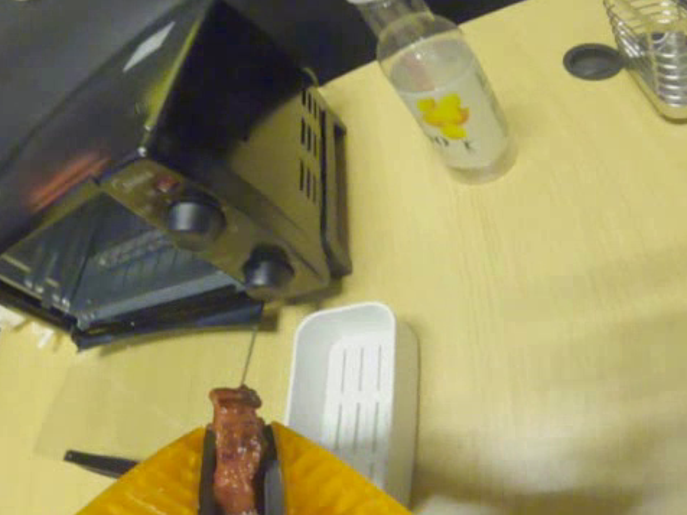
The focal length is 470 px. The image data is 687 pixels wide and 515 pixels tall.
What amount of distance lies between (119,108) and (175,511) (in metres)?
0.279

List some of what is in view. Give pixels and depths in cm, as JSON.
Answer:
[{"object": "food", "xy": [238, 486], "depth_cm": 10.0}, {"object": "dark round lid", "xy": [592, 62], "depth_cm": 33.1}, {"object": "white tray", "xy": [354, 393], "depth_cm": 28.2}, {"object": "oven", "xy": [169, 212], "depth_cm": 24.0}]

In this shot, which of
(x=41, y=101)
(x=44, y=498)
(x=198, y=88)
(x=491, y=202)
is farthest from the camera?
(x=41, y=101)

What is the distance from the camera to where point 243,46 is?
0.325 metres

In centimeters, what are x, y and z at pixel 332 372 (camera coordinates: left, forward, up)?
(0.5, 29.4, -8.5)

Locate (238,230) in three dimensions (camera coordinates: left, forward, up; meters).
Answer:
(0.061, 0.265, 0.018)

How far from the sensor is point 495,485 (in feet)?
0.714

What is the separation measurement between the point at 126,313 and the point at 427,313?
0.920 feet

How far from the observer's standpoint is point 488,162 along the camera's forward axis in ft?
1.059

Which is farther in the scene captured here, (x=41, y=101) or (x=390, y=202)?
(x=41, y=101)

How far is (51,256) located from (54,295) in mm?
50

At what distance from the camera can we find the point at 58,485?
1.272 feet

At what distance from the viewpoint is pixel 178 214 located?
0.237 m

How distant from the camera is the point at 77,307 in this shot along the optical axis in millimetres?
434

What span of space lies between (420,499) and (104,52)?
0.714 meters

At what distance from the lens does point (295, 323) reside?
354 millimetres

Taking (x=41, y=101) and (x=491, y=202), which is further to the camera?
(x=41, y=101)

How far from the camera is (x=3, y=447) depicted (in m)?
0.490
